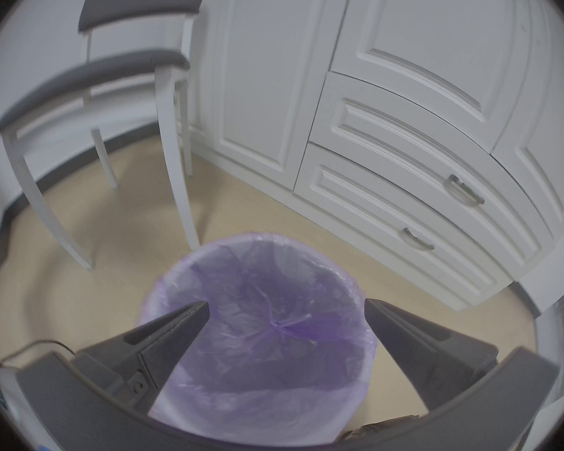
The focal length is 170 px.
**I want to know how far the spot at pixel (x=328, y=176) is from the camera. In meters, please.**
0.455 m

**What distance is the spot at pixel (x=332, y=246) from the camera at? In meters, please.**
0.541 m

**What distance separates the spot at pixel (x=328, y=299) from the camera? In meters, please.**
0.202 m

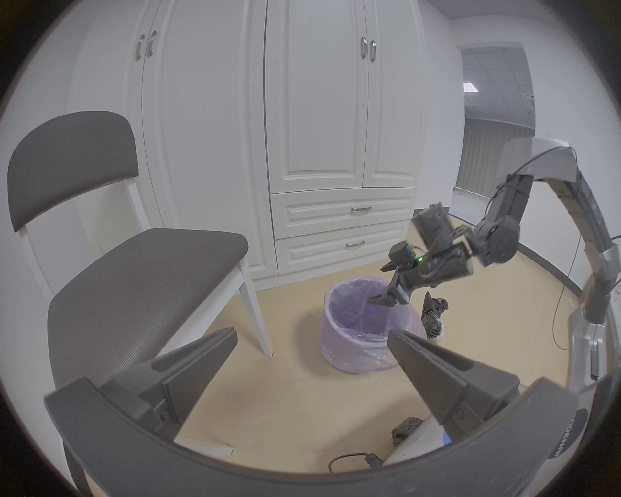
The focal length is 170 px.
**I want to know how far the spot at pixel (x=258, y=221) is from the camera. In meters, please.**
0.608 m

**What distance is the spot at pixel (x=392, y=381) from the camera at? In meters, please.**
0.411 m

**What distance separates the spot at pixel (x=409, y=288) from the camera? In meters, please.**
0.303 m

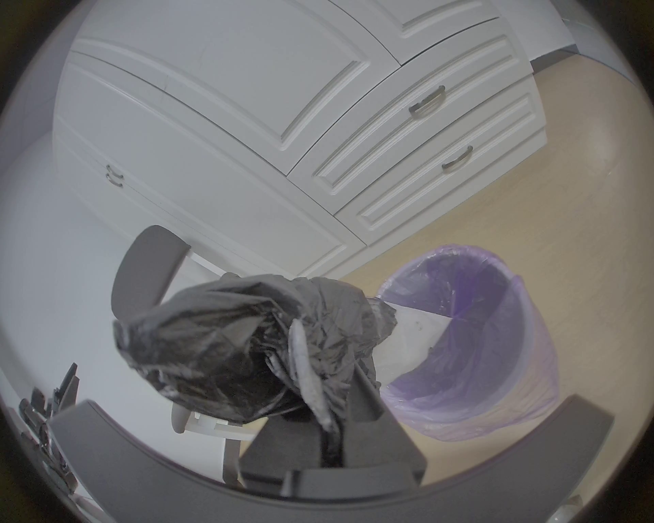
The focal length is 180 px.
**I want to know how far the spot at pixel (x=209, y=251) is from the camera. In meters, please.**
0.671 m

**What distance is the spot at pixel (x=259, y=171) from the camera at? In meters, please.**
0.439 m

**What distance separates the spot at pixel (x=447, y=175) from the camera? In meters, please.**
0.425 m

